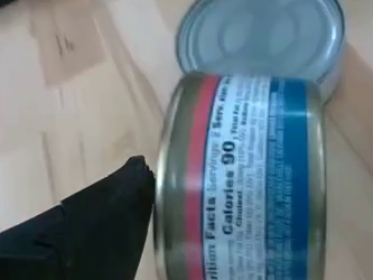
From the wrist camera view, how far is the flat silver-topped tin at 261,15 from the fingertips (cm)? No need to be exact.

11

